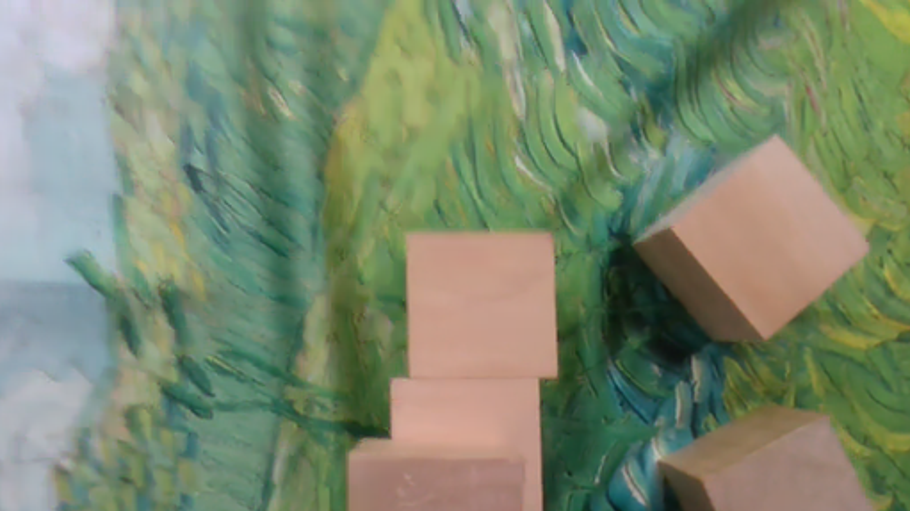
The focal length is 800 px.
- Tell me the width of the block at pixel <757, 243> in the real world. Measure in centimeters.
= 7.5
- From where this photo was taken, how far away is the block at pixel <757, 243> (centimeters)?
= 32.6
